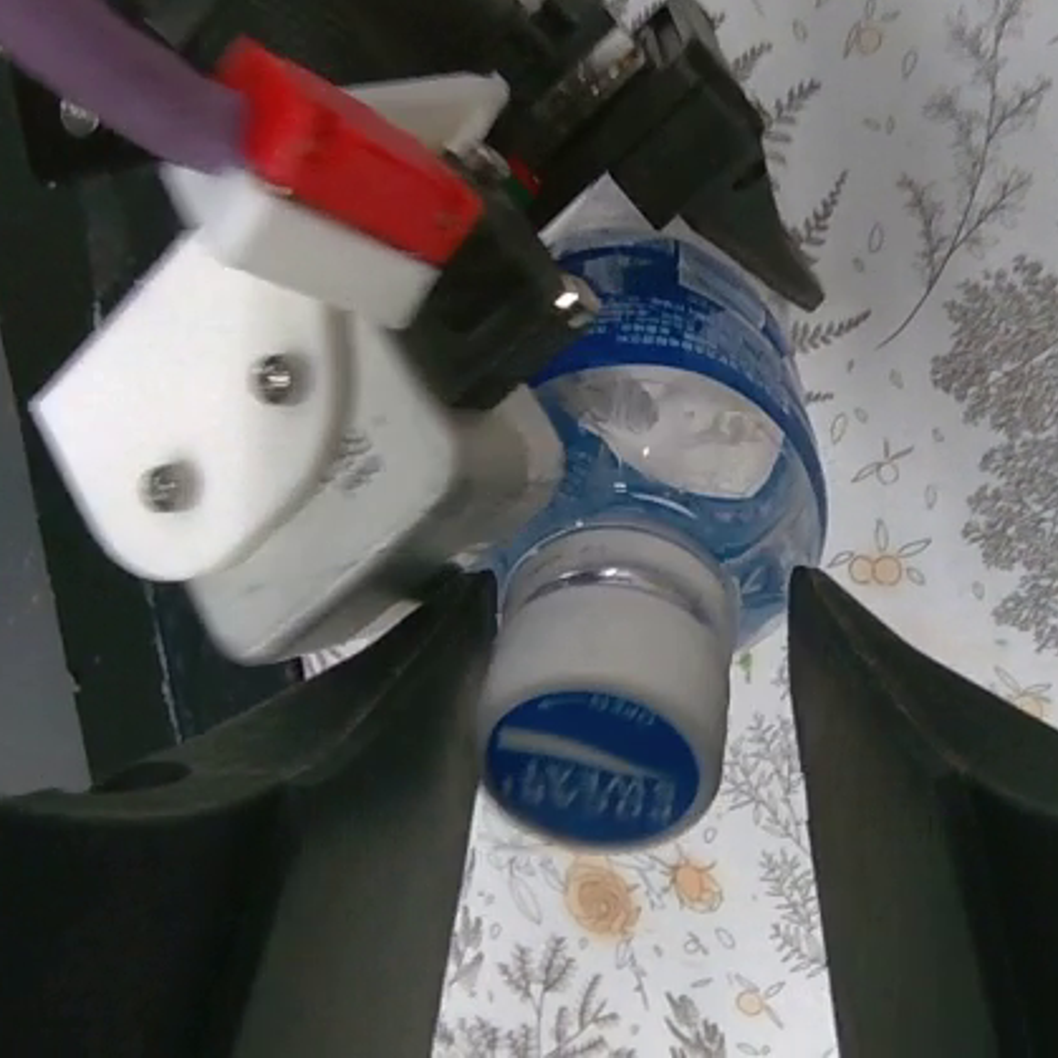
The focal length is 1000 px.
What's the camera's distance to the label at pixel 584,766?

~0.112 m

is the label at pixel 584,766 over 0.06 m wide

no

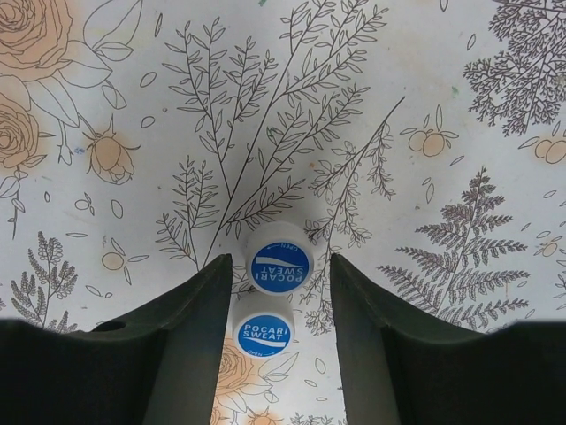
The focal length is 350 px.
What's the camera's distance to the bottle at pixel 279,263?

~0.146 m

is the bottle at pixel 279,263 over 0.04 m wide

no

